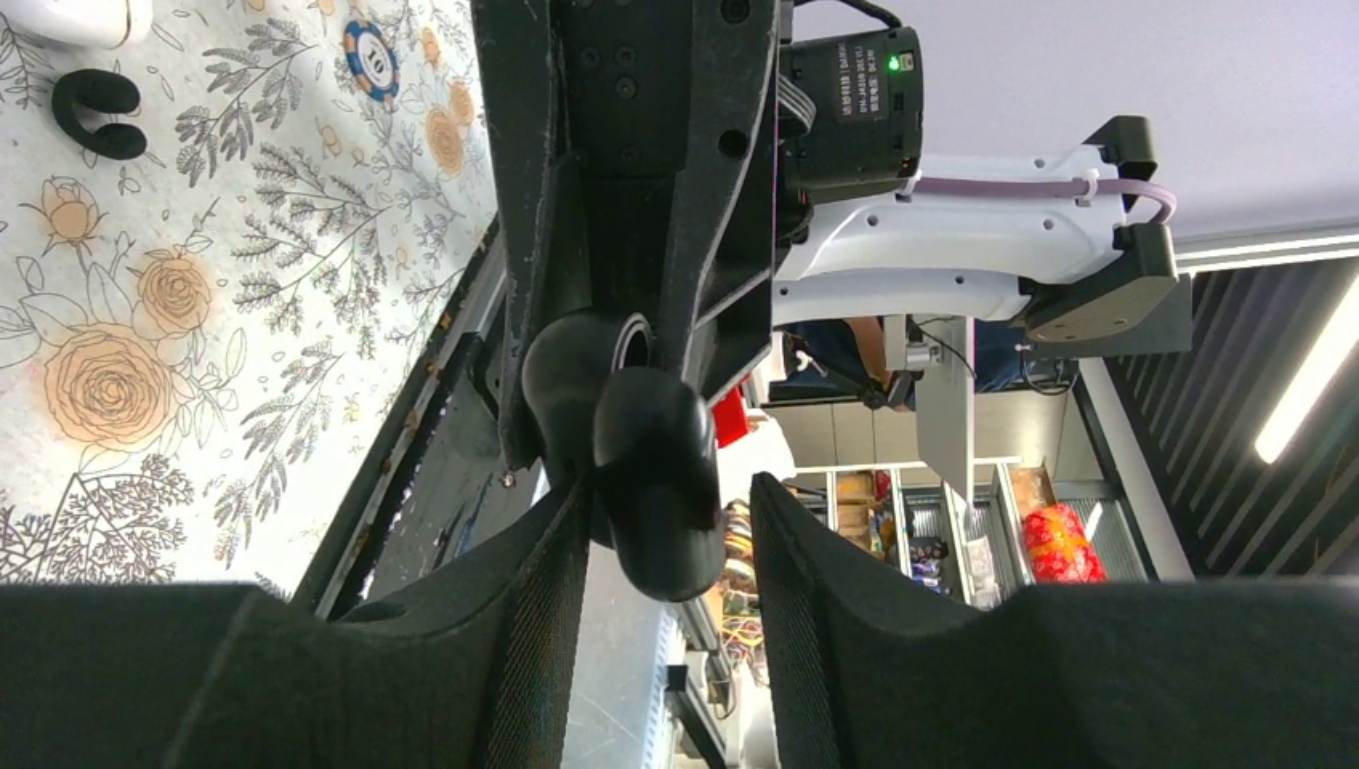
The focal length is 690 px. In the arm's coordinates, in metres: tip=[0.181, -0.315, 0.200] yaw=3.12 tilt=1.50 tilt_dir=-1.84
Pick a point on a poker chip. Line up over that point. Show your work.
Poker chip: pixel (369, 61)
Spot straight below the gripper: (26, 530)
Offset right in the picture ≈ 0.061 m
Offset up in the picture ≈ 0.263 m
Picture right, in the arm's axes = (cos(yaw), sin(yaw)) = (cos(3.12), sin(3.12)) = (-1.000, 0.022)
Picture up, in the arm's axes = (-sin(yaw), cos(yaw)) = (-0.022, -1.000)
Move = offset right * picture right + offset up * picture up = 0.061 * (-1.000, 0.022) + 0.263 * (-0.022, -1.000) = (-0.067, -0.262) m
New position = tip + move = (0.181, -0.315) + (-0.067, -0.262) = (0.114, -0.577) m
Length of the move = sqrt((-0.067)^2 + (-0.262)^2) = 0.270 m
Lined up already (within 0.02 m)? 0.270 >= 0.02, so no
